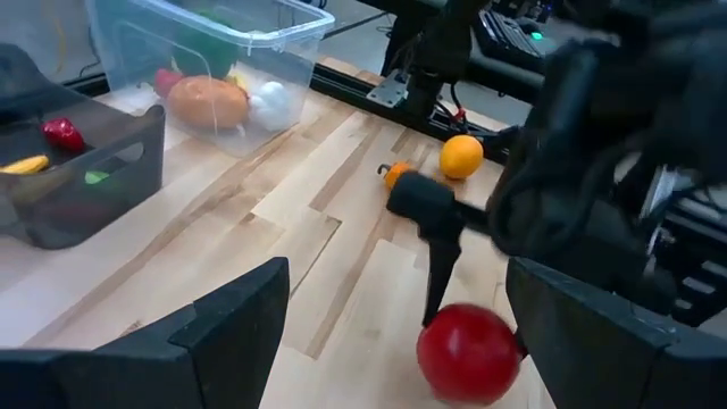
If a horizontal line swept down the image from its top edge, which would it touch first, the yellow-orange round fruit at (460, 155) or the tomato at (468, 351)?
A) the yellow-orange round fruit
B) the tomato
A)
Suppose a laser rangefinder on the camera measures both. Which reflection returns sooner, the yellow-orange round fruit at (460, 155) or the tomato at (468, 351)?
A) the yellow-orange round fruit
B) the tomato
B)
